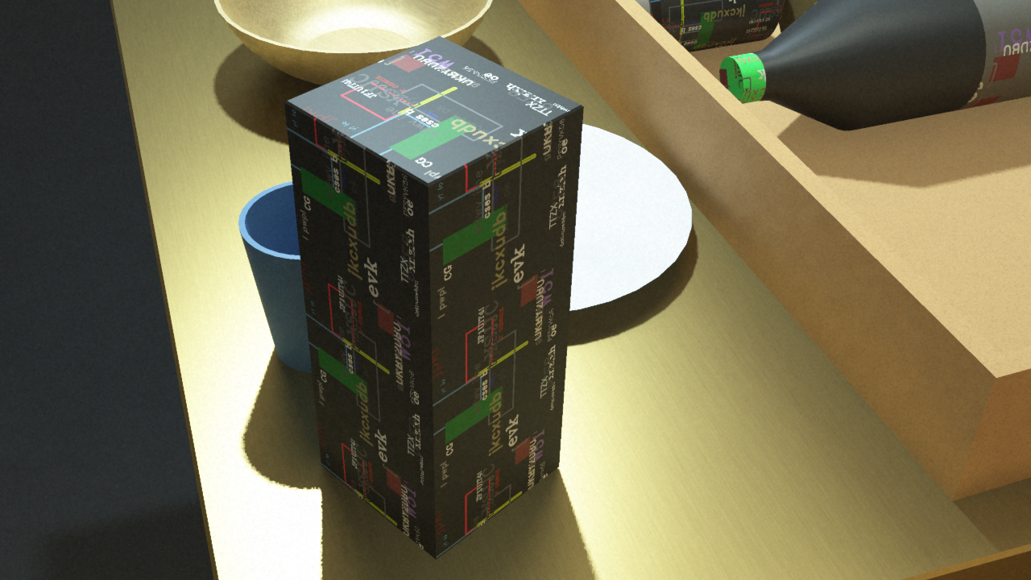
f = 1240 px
Let me know the depth of the bowl at 345,31. Use a full sentence.
Along the camera's viewing axis, the bowl at 345,31 is 901 mm out.

Which is the far one, the spot at 978,204 or the box at 436,281? Use a full sentence.
Between the box at 436,281 and the spot at 978,204, the one that lies farther from the camera is the spot at 978,204.

Range to the spot at 205,142? Use a full sentence.
The camera is separated from the spot at 205,142 by 784 mm.

